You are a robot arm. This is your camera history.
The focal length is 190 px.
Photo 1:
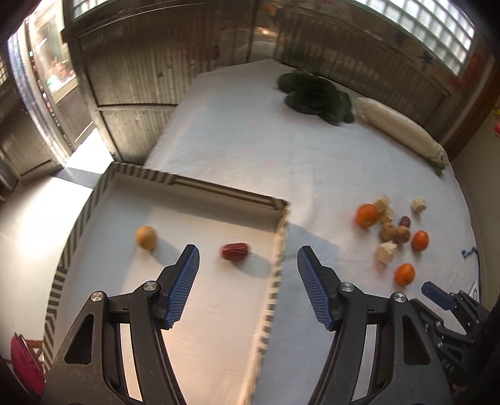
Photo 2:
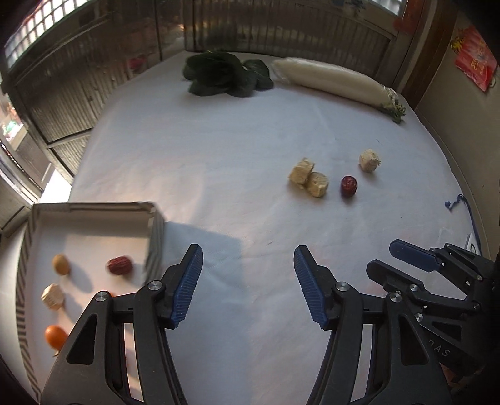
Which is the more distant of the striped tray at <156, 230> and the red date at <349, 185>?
The red date.
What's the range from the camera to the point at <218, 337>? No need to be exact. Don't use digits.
Fourteen centimetres.
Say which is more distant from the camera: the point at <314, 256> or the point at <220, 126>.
The point at <220, 126>.
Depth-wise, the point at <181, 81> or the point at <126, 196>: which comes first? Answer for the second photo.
The point at <126, 196>.
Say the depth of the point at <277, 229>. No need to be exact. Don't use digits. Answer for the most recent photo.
Nineteen centimetres.
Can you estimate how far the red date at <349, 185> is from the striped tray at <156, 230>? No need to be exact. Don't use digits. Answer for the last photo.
Twenty-one centimetres.
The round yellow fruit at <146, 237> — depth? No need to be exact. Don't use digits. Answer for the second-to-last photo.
Seventeen centimetres.
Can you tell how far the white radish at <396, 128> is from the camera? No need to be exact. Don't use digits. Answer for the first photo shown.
Thirty-three centimetres.
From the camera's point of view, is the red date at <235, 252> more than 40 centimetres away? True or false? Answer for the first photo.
False.
